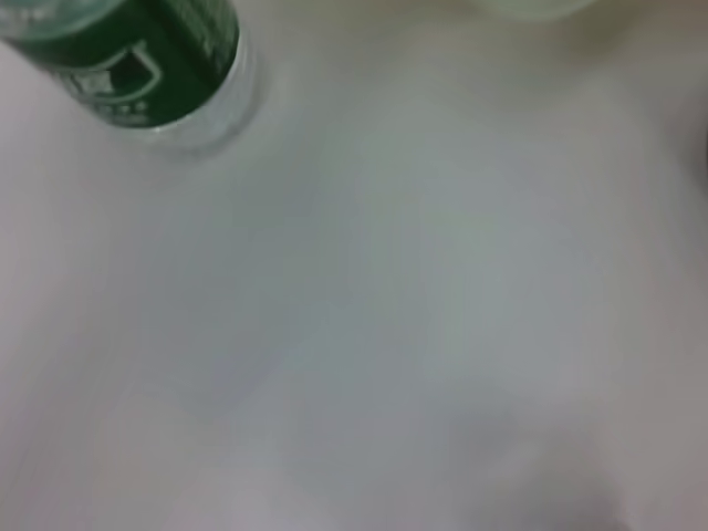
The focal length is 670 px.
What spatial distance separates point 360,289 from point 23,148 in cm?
14.1

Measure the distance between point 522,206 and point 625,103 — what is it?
48 mm

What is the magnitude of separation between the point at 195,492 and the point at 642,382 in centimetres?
14.3

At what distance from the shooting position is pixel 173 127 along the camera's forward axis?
0.22 meters

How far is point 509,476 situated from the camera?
0.20 metres

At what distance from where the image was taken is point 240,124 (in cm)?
23.9

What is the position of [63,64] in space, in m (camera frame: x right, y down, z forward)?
(-0.077, -0.052, 0.175)

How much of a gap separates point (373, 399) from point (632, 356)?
80 millimetres

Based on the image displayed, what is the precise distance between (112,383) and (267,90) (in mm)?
116

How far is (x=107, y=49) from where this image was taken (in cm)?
17.2

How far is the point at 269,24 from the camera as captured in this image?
0.25m

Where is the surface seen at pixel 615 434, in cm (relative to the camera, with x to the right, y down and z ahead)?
(7.5, 4.9, 20.0)

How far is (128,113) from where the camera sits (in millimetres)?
203

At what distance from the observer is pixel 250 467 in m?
0.21

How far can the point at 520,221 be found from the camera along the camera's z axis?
0.22 metres

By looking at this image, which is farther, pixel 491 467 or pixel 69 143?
pixel 69 143

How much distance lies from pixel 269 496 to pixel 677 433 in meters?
0.12

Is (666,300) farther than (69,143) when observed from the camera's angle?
No

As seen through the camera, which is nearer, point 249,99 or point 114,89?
point 114,89

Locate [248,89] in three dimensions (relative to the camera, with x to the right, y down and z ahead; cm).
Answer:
(-3.9, -6.1, 23.1)

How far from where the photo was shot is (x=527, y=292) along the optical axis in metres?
0.21
